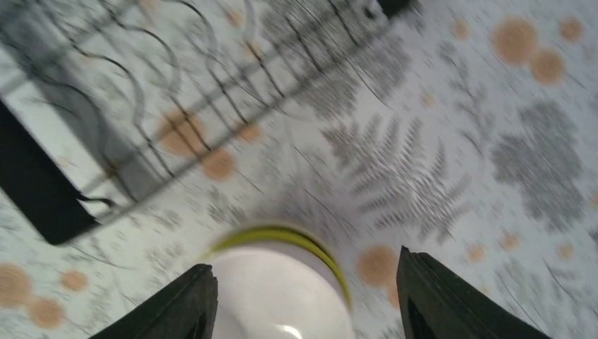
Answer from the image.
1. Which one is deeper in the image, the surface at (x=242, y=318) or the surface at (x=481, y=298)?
surface at (x=242, y=318)
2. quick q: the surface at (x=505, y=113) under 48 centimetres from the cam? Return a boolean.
true
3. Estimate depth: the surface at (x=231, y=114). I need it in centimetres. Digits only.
25.9
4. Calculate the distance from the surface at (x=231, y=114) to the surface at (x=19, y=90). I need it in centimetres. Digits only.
17.1
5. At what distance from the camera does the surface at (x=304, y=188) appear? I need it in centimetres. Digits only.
27.2
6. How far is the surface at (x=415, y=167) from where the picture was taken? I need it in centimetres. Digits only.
27.7
